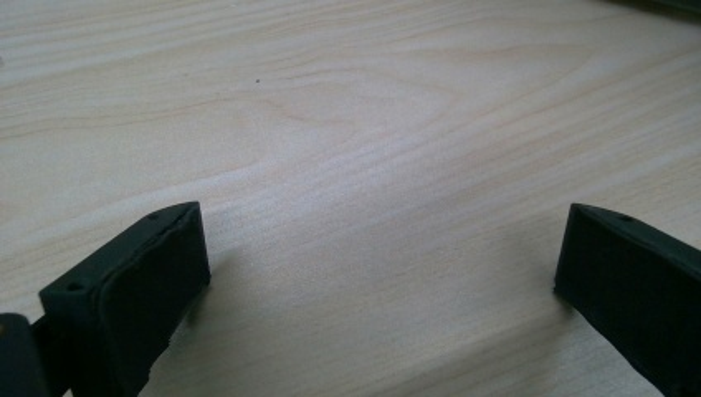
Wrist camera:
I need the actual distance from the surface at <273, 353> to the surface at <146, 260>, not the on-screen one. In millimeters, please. ~40 millimeters
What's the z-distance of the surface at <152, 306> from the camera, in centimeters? ~6.5 centimeters
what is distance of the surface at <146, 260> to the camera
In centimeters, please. ~6.3 centimeters
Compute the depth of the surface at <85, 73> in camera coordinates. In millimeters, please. ~129 millimeters
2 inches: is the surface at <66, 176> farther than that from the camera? Yes
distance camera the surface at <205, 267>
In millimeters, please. ~92 millimeters
